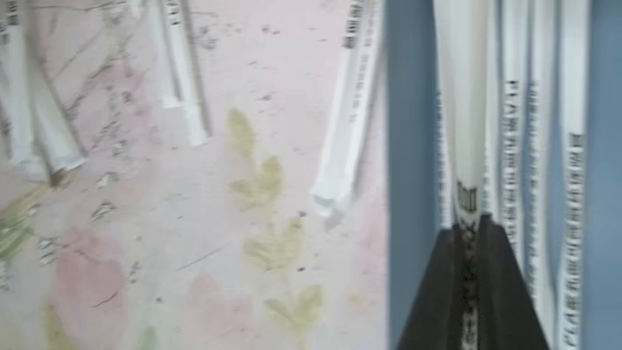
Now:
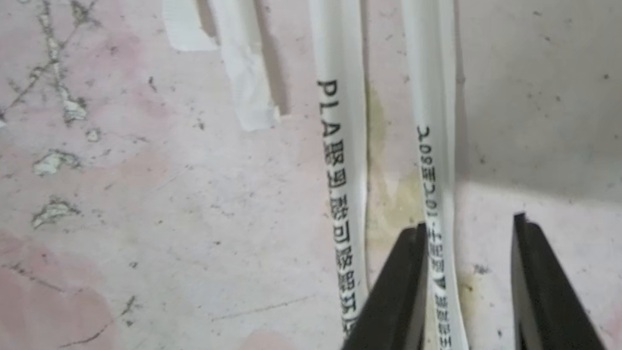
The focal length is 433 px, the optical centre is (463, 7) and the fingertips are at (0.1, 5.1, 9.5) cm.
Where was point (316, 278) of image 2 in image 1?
[226, 233]
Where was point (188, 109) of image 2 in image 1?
[169, 140]
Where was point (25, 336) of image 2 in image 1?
[77, 301]
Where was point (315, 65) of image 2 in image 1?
[223, 109]
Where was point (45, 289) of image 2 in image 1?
[92, 264]
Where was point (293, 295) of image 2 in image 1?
[216, 246]
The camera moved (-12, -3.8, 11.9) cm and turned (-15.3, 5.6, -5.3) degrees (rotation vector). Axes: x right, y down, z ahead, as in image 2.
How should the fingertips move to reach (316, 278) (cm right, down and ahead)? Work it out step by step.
Match in image 1: (226, 233)
Lens distortion: small
Corrected for the turn = (226, 233) rotated by (15.3, -5.6, 5.3) degrees = (178, 87)
Shift in y = 87 - 278 = -191 px
Pixels from centre = 87 - 7 = 80 px
Depth = (focal length × move down - pixels from centre × move ahead) / shift = (433 × (-3.8) - 80 × 11.9) / (-191) = (-1645.4 - 952) / (-191) = -2597.4 / (-191) = 13.6 cm
Right of the camera ≈ -4.7 cm
Down from the camera ≈ 8.0 cm
Offset = (right, down, depth) - fingertips = (-4.7, 8.0, 13.6) - (0.1, 5.1, 9.5) = (-4.8, 2.9, 4.1) cm
If I closed now, would that point be between the fingertips? no
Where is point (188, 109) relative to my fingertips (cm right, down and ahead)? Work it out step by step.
Match in image 1: (169, 140)
Lens distortion: small, but non-square pixels can throw off triangulation
Depth ≈ 12.0 cm
Right of the camera = (x - centre x) × depth / focal length = (188 - 463) × 12.0 / 433 = -7.6 cm
Down from the camera = (y - centre y) × depth / focal length = (109 - 7) × 12.0 / 433 = 2.8 cm
Offset = (right, down, depth) - fingertips = (-7.6, 2.8, 12.0) - (0.1, 5.1, 9.5) = (-7.7, -2.3, 2.5) cm
If I closed now, would that point be between the fingertips? no
